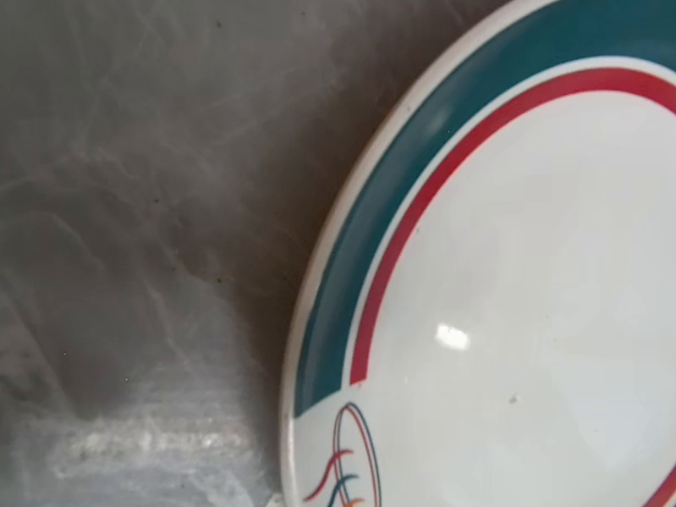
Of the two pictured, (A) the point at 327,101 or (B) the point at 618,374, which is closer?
(A) the point at 327,101

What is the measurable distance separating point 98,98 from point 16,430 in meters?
0.063

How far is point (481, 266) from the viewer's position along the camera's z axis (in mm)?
141

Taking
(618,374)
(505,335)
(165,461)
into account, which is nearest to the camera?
(165,461)

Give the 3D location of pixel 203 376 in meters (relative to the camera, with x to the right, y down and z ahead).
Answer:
(-0.030, 0.025, 0.127)

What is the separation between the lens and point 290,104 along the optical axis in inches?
4.74

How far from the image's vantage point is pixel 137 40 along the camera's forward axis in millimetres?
106

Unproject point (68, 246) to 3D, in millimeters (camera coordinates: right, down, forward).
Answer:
(-52, -1, 110)

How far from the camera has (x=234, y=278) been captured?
4.90 inches

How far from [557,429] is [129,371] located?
11.9 centimetres

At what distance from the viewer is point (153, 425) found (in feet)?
0.411

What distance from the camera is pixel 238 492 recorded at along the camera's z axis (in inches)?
5.41

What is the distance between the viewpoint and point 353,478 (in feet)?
0.442

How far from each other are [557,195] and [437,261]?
38 mm

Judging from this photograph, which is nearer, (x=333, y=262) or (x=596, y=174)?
(x=333, y=262)

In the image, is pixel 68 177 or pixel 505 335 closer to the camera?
pixel 68 177

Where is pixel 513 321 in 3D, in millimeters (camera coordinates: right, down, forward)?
(46, 17, 150)

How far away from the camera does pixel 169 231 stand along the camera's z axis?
11.7 cm

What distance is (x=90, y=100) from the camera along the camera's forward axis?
106 millimetres

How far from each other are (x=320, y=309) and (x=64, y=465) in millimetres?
62

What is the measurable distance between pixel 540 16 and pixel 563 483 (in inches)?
4.96

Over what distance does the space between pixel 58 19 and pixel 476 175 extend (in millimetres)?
91

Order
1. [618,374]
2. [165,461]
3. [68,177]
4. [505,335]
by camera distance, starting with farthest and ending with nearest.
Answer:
[618,374]
[505,335]
[165,461]
[68,177]
